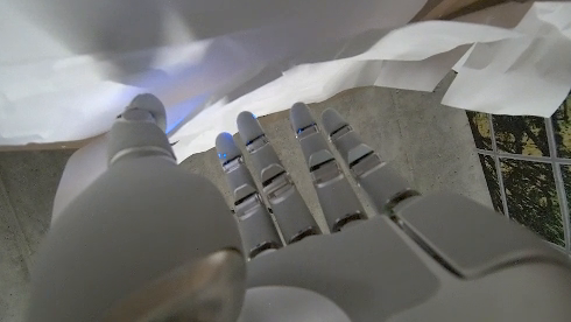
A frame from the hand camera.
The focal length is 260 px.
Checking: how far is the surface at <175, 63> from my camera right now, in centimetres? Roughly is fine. 11cm
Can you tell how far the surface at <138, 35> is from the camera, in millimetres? 87mm
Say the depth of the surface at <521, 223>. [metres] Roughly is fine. 0.69m
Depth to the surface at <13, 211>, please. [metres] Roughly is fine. 0.74m
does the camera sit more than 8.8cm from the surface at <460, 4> yes
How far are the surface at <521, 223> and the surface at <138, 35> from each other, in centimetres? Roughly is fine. 90cm
